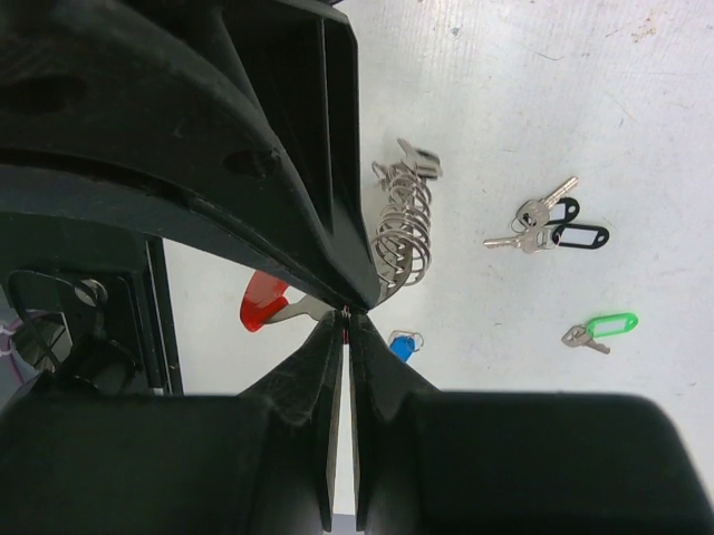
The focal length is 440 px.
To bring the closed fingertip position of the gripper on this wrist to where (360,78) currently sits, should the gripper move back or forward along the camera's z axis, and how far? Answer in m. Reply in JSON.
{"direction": "forward", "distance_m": 0.167}

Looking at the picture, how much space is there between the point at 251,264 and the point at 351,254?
0.029 metres

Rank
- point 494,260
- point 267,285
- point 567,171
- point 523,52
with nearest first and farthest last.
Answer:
point 267,285, point 523,52, point 567,171, point 494,260

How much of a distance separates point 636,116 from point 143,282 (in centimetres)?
43.7

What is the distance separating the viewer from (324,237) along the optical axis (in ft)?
0.329

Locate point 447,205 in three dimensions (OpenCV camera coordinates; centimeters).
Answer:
(7.7, -5.0, 36.2)

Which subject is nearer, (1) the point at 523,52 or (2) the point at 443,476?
(2) the point at 443,476

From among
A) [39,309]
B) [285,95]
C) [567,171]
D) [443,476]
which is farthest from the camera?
[39,309]

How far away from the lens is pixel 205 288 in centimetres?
41.0

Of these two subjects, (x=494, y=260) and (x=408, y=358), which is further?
(x=408, y=358)

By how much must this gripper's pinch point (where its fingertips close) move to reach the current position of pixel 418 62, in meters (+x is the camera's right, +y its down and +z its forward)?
(0.048, -0.163, 0.161)

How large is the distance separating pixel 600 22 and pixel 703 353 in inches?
13.26

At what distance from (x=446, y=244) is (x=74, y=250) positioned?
0.333m

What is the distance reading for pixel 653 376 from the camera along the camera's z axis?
0.445m

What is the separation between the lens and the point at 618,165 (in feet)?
1.119

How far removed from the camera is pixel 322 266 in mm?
108

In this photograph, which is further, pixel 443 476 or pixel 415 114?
pixel 415 114

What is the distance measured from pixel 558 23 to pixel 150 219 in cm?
31.9

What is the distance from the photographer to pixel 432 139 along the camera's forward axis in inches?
13.24

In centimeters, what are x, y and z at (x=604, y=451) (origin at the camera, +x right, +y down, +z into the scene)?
(1.8, 1.3, 3.1)

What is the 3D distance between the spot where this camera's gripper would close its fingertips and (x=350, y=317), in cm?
1.3

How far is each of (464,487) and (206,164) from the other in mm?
56

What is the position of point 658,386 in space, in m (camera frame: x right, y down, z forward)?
(0.316, 0.125, 0.452)

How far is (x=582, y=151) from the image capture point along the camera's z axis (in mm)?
336

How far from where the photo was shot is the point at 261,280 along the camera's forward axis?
196 millimetres

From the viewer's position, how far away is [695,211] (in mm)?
358

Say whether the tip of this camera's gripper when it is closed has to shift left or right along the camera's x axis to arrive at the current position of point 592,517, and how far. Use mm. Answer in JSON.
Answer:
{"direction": "right", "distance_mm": 18}
